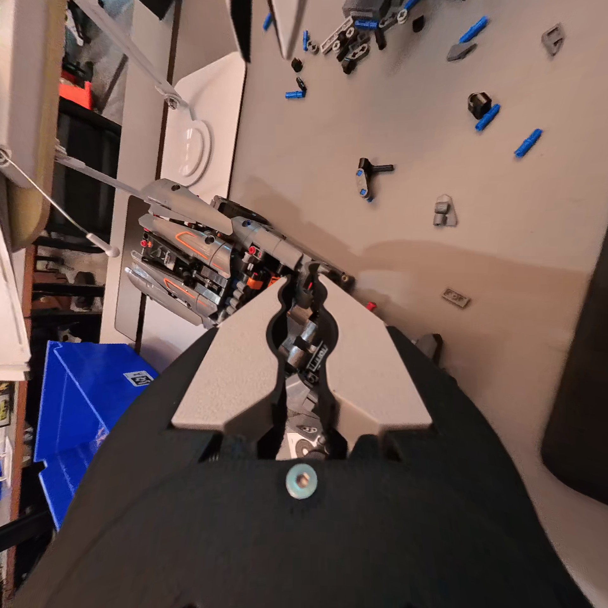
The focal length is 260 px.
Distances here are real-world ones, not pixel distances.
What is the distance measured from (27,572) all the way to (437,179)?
2670 mm

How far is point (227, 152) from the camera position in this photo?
312mm

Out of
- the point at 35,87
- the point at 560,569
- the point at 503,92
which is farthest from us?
the point at 35,87

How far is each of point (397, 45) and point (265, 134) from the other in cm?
14.2

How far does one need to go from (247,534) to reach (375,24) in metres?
0.318

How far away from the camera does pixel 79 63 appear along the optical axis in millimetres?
2870

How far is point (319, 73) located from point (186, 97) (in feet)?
0.753

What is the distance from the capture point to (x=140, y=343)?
451 millimetres

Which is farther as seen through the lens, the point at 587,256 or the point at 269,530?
the point at 587,256

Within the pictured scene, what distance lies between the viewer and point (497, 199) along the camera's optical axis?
0.165m

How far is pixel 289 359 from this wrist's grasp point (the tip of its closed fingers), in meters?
0.080

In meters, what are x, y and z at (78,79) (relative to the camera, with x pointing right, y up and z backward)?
(-2.481, 2.474, -2.805)

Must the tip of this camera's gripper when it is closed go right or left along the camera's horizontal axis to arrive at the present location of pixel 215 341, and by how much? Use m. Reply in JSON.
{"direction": "left", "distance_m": 0.031}

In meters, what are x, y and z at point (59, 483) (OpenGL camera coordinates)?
(-0.370, -0.272, -0.386)

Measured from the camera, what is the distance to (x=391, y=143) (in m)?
0.204

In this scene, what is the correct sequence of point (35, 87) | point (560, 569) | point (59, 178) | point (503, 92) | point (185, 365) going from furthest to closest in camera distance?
point (59, 178) > point (35, 87) > point (503, 92) > point (185, 365) > point (560, 569)

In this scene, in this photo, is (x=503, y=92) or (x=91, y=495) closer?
(x=91, y=495)

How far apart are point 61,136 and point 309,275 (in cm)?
131.3

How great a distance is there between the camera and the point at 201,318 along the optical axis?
23.3cm

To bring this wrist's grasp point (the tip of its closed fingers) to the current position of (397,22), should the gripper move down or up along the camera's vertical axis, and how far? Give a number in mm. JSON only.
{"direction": "up", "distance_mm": 207}

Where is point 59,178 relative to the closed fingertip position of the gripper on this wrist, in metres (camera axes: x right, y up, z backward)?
(-0.911, 0.454, -0.799)

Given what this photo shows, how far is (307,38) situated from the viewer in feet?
0.810

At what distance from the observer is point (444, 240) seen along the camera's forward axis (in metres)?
0.182

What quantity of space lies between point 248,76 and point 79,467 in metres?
0.620

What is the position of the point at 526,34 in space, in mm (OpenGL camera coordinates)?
(138, 167, -159)

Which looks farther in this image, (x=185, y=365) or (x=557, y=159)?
(x=557, y=159)

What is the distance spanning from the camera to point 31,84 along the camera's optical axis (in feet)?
0.632
